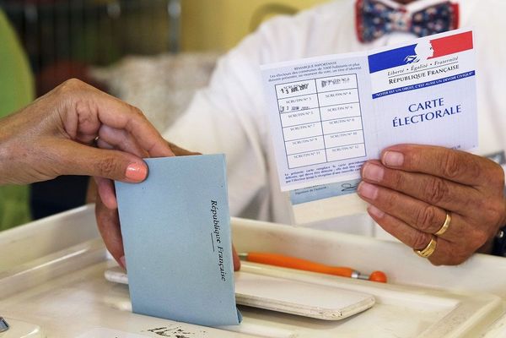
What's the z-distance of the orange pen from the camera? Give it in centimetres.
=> 123.0 cm
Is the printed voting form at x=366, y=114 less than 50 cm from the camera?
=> no
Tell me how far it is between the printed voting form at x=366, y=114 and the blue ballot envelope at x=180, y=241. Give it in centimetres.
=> 19.8 cm
